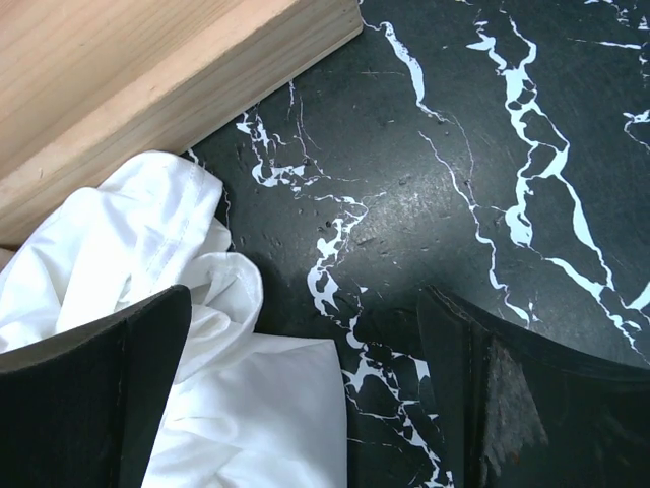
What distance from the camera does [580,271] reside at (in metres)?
0.19

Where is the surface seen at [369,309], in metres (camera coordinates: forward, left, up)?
(0.216, -0.023, -0.033)

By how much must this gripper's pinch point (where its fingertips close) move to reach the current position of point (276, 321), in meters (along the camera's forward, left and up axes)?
(0.078, 0.020, -0.025)

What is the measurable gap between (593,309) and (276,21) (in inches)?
7.95

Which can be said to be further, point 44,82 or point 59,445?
point 44,82

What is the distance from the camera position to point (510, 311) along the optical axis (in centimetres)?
20.0

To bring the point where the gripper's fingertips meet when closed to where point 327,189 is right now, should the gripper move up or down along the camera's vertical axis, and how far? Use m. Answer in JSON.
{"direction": "up", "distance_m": 0.049}

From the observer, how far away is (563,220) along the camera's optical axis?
19.5 cm

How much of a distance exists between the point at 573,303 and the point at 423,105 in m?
0.12

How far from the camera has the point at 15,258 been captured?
206 mm

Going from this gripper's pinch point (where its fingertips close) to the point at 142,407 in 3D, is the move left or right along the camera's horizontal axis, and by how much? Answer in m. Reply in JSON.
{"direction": "left", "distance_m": 0.042}

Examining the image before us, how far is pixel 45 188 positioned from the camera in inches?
8.23

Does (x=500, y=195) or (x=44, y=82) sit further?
(x=44, y=82)

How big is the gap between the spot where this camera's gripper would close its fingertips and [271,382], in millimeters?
57

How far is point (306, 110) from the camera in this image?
0.737 feet

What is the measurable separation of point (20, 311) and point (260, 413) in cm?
12.9

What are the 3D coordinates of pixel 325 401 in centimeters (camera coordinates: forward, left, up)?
(19.6, 0.0, -7.5)

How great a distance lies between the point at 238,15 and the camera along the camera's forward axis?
17.8 cm

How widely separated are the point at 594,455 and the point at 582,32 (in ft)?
0.68

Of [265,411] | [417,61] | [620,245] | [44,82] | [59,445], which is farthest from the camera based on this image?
[44,82]

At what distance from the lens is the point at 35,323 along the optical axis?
0.19 m

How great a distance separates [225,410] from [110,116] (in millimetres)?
149

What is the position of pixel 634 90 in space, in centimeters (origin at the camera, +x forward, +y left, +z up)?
(18.8, -14.7, 7.5)

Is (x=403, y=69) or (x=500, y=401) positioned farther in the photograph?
(x=403, y=69)

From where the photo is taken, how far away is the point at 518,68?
200mm

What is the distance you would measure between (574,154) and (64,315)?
0.862 ft

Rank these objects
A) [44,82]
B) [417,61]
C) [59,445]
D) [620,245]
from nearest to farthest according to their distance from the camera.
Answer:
[59,445] → [620,245] → [417,61] → [44,82]
